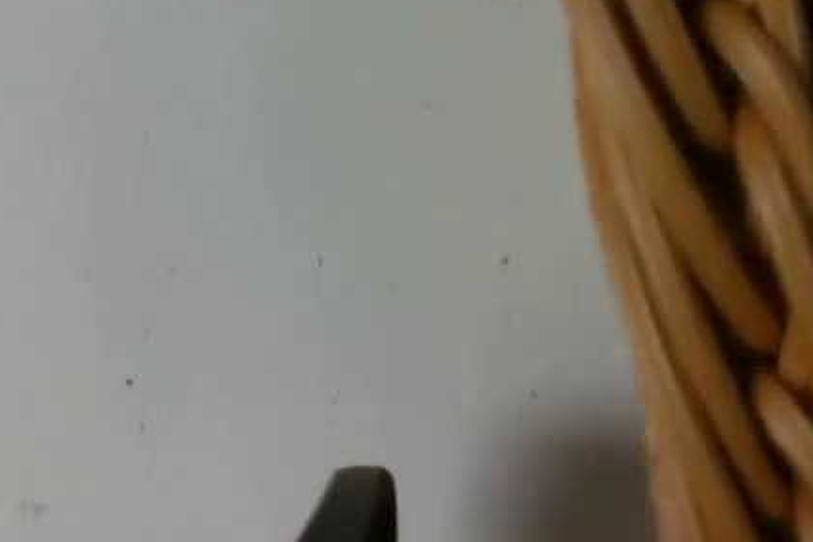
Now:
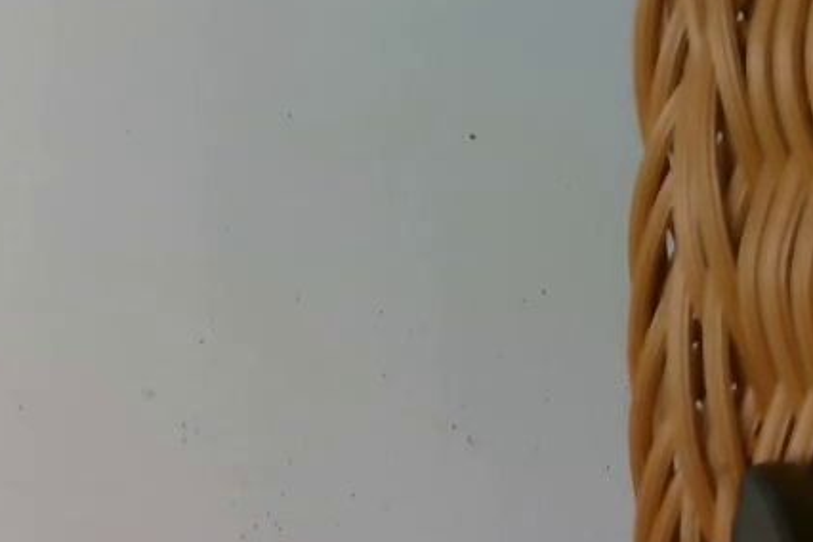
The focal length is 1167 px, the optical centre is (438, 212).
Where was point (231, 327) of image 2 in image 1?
[185, 340]
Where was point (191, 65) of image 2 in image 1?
out of view
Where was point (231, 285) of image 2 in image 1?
[171, 255]
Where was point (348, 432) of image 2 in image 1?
[463, 519]
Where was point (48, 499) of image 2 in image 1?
out of view
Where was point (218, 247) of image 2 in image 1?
[130, 182]
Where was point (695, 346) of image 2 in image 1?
moved
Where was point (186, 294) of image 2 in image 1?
[79, 289]
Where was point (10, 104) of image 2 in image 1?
out of view
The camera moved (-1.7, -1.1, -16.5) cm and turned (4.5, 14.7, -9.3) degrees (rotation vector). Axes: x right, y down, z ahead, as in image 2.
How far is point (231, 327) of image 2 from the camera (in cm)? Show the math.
Match in image 1: (185, 340)
Lens distortion: small
With the camera's turn undone = (185, 340) rotated by (-4.5, -14.7, 9.3) degrees = (-187, 378)
Shift in x = -187 - 231 = -418 px
Pixels from centre = -187 - 438 = -625 px
Depth = (focal length × move right - pixels from centre × move ahead) / shift = (1167 × (-1.7) - (-625) × (-16.5)) / (-418) = (-1983.9 - 10312.5) / (-418) = -12296.4 / (-418) = 29.4 cm
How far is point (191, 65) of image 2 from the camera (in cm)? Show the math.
Match in image 1: out of view, so can't triangulate
Estimated depth ≈ 29.4 cm
